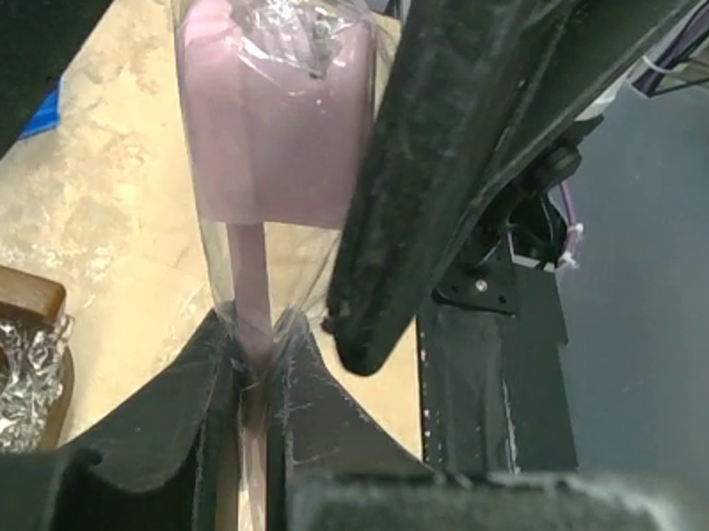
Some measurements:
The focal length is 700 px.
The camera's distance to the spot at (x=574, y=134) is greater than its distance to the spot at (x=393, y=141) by 40.2 centimetres.
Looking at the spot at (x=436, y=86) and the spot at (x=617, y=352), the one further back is the spot at (x=617, y=352).
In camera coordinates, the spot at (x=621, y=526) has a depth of 3.3 centimetres.
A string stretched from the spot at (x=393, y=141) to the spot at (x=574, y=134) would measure 43.3 centimetres.
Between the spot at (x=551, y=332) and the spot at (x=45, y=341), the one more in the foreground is the spot at (x=45, y=341).
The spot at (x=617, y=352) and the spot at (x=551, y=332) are 5.8 centimetres apart.
